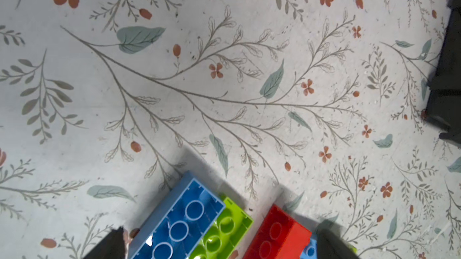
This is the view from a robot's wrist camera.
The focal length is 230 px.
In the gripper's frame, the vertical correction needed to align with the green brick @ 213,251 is 7.4 centimeters down.
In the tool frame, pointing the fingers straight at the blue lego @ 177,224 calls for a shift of 2.8 centimeters left and 4.5 centimeters down.
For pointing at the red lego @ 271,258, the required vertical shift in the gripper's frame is down.
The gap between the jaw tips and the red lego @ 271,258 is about 9.6 centimeters.
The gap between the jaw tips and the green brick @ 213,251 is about 8.6 centimeters.
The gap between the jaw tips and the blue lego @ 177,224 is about 6.9 centimeters.
